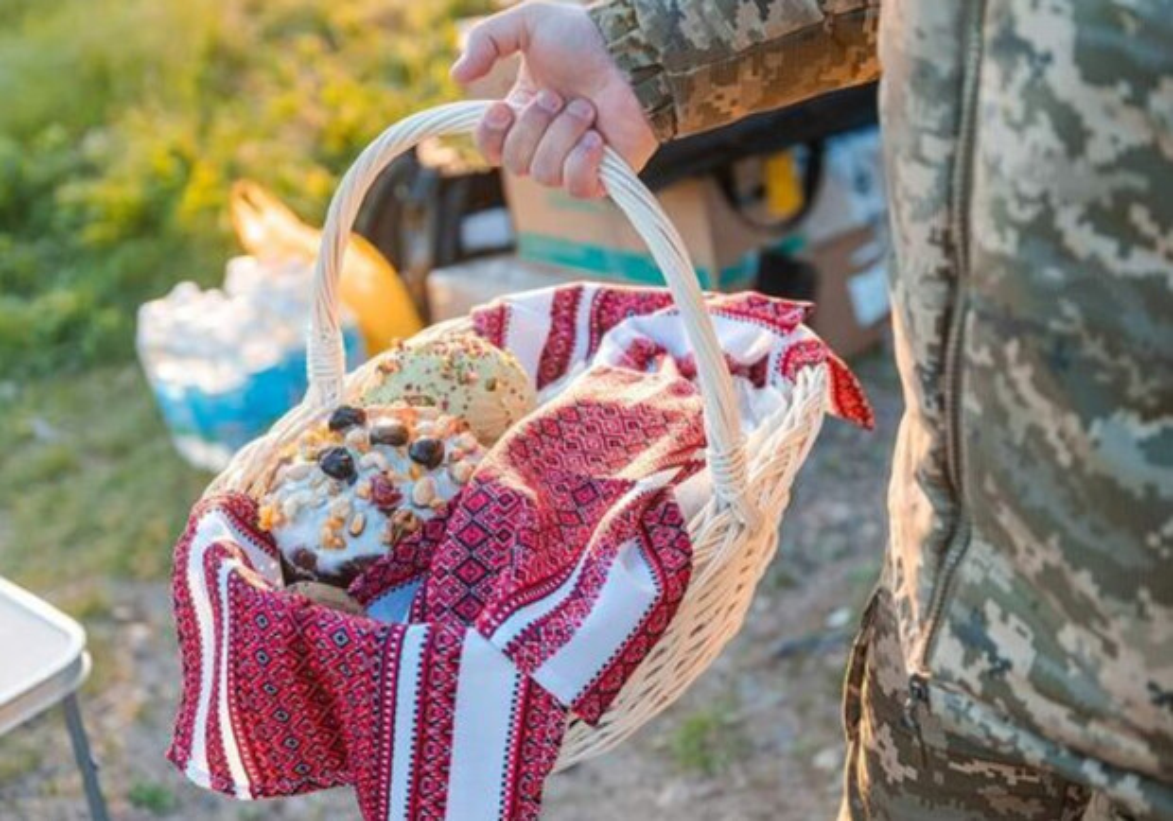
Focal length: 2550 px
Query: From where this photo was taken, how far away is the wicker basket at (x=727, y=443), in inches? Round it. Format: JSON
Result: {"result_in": 67}
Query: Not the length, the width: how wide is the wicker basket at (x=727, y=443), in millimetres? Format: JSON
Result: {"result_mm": 388}
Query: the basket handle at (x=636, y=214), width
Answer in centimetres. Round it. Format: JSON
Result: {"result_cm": 29}
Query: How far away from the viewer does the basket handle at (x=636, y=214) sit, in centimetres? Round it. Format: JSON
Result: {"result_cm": 170}
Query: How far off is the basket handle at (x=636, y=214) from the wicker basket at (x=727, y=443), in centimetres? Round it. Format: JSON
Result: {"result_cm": 16}
